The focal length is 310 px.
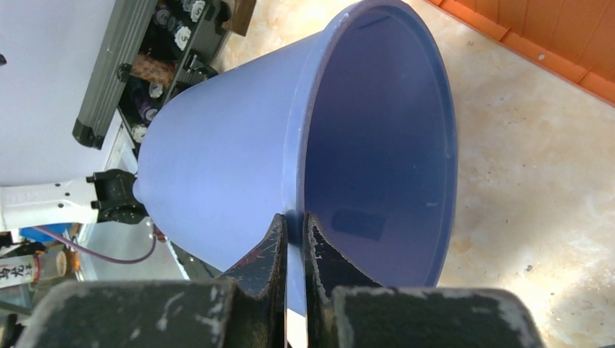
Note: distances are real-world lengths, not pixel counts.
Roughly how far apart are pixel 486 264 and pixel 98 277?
3.113ft

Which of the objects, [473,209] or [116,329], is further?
[473,209]

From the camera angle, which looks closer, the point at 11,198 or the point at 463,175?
the point at 463,175

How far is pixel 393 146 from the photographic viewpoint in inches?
10.31

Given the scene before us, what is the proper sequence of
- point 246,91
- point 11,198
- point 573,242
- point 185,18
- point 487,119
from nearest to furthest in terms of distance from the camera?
point 246,91 < point 573,242 < point 487,119 < point 11,198 < point 185,18

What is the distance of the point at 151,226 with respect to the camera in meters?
0.68

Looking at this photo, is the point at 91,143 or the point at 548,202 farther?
the point at 91,143

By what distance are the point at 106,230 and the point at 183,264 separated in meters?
0.38

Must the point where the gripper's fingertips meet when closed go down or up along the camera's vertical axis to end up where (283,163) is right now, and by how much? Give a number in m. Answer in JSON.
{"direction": "up", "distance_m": 0.026}

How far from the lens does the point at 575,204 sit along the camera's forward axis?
264 millimetres

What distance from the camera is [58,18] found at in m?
0.58

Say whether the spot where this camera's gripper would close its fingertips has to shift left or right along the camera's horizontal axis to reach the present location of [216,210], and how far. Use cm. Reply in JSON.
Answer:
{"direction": "left", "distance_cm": 4.7}

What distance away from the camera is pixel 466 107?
318 millimetres

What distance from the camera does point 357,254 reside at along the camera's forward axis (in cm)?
24.3

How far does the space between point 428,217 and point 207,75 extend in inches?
17.43

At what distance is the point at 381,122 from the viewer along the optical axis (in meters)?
0.25

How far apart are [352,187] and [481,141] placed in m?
0.15

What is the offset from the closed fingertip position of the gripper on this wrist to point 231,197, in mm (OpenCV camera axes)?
(-36, -9, 16)

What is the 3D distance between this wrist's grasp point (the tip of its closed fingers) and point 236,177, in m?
0.04

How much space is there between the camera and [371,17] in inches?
7.47

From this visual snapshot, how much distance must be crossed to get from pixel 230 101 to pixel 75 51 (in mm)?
650

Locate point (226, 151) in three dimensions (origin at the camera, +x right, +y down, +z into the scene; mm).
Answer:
(-44, -14, 170)

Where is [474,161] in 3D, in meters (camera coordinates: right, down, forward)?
(0.167, -0.015, 0.312)

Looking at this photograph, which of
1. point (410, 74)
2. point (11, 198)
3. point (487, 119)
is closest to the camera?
point (410, 74)

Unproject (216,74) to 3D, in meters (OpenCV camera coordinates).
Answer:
(-0.157, -0.175, 0.536)

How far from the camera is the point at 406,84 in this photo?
0.24m

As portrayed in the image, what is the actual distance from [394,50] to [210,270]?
481mm
